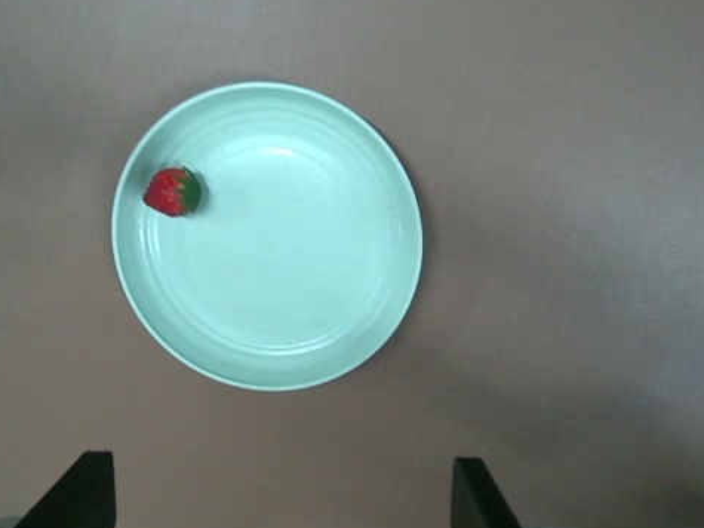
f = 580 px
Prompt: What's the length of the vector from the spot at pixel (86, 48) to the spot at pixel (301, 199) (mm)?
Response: 169

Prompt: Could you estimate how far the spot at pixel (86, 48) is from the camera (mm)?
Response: 361

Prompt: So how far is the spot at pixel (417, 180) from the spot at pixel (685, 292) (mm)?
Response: 190

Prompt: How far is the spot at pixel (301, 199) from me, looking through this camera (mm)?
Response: 375

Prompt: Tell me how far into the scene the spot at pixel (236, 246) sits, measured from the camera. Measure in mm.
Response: 384

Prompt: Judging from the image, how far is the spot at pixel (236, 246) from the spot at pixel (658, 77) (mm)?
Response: 281

